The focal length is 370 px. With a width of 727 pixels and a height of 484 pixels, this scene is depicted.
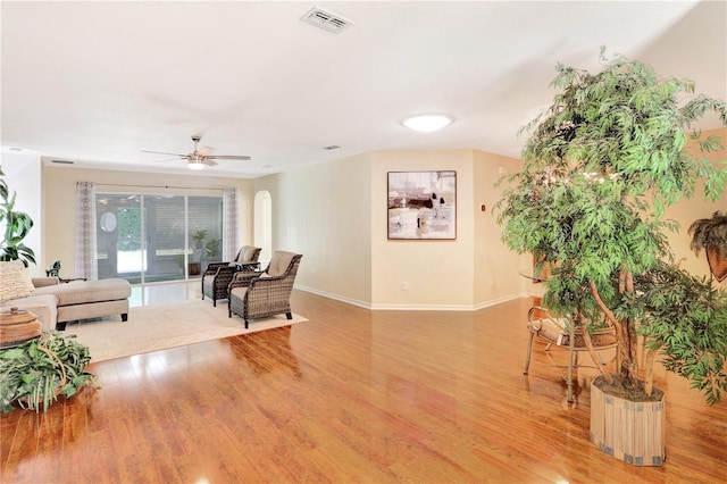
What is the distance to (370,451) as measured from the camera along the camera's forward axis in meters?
2.28

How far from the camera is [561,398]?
2943 mm

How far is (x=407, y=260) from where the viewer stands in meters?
6.04

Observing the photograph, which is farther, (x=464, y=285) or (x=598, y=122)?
(x=464, y=285)

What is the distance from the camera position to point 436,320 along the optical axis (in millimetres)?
5305

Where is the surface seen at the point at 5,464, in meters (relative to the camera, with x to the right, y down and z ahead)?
(-2.09, 1.30, 2.16)

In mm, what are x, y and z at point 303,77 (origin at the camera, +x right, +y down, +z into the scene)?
(-488, -1342, 3031)

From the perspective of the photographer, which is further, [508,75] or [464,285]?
[464,285]

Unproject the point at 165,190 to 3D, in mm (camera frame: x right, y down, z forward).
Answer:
(-4667, -1217, 8727)

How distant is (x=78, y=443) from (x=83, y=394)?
85 centimetres

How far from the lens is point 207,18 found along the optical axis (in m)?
2.15

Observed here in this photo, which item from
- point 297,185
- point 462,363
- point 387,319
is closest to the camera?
point 462,363

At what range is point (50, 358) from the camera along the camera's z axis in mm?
2922

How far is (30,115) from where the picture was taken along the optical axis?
3994mm

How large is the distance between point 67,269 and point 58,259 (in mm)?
258

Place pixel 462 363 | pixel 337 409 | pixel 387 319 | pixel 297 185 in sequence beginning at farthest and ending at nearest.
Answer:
1. pixel 297 185
2. pixel 387 319
3. pixel 462 363
4. pixel 337 409

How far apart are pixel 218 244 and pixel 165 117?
5938mm

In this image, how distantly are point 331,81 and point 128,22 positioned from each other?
1442 mm

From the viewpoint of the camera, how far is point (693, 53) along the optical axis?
2.62 m

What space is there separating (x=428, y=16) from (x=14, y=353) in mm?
3797

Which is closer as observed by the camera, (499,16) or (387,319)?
(499,16)

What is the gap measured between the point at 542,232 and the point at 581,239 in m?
0.20

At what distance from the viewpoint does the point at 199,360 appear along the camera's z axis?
380cm
